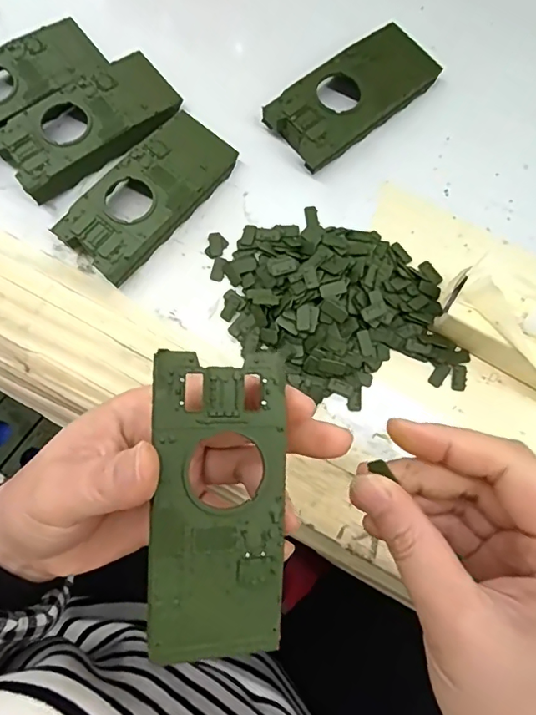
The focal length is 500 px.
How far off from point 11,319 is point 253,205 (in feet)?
0.492

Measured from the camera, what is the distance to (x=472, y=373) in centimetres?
27.3

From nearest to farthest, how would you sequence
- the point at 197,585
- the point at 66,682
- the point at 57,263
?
the point at 197,585, the point at 66,682, the point at 57,263

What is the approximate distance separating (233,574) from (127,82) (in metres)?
0.278

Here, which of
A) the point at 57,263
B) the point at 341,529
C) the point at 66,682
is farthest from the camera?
the point at 57,263

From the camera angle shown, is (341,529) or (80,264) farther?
(80,264)

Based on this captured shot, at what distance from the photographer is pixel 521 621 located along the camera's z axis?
0.518 ft

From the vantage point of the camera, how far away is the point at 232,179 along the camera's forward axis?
29.8 cm

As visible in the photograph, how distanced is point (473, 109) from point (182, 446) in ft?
0.909

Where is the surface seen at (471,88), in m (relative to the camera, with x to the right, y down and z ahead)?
(0.126, -0.167, 0.310)

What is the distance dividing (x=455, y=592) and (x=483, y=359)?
141 mm

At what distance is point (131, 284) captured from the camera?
0.934 feet

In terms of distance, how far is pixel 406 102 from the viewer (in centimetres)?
30.4

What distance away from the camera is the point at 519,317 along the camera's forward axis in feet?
0.802

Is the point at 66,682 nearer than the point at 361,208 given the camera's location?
Yes

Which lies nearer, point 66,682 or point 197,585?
point 197,585

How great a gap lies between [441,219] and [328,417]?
0.443 ft

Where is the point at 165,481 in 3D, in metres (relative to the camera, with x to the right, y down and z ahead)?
(-0.034, 0.041, 0.165)

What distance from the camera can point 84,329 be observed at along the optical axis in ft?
0.896

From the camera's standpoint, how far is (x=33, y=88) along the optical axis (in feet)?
0.952

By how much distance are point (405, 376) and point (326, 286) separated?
6.6cm

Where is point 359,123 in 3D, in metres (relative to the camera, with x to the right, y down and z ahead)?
(0.053, -0.136, 0.289)

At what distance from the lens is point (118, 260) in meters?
0.267
